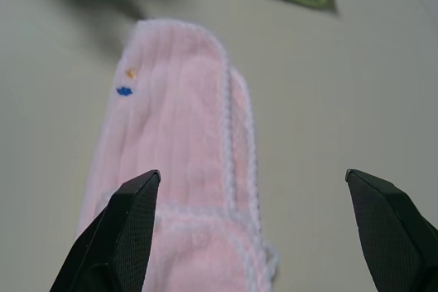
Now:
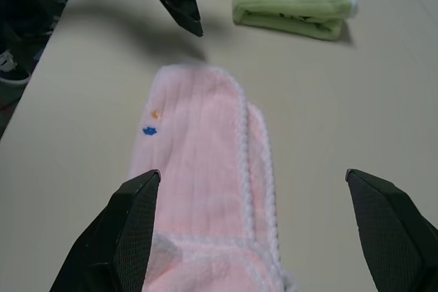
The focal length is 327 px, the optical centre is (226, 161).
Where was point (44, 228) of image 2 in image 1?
[4, 194]
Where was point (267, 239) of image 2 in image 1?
[248, 210]
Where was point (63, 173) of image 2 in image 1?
[25, 134]
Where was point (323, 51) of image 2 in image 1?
[308, 19]
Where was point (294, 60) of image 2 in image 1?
[278, 25]
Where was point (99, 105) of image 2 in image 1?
[67, 60]
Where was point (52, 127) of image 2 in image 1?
[11, 81]
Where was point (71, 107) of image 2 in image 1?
[34, 60]
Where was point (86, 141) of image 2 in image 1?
[52, 99]
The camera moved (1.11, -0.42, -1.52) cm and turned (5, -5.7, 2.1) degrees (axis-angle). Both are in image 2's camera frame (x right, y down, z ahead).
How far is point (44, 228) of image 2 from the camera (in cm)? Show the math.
Same point in image 1: (4, 194)
Lens distortion: small
Corrected for the turn = (4, 194) rotated by (-5, 5.7, -2.1) degrees = (48, 228)
Parallax in x = 48 - 44 = 4 px, too small to triangulate
Depth ≈ 24.7 cm
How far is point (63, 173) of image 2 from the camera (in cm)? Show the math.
Same point in image 1: (25, 134)
Lens distortion: small
Corrected for the turn = (25, 134) rotated by (-5, 5.7, -2.1) degrees = (67, 170)
Parallax in x = 67 - 63 = 4 px, too small to triangulate
Depth ≈ 27.6 cm
